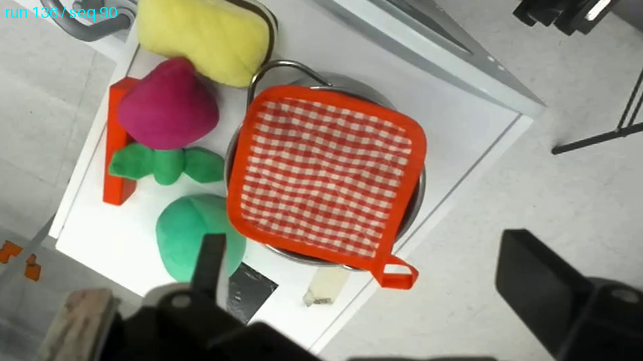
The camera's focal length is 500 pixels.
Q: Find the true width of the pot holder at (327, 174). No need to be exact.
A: 11 cm
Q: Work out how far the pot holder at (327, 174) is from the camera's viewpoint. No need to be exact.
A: 30 cm
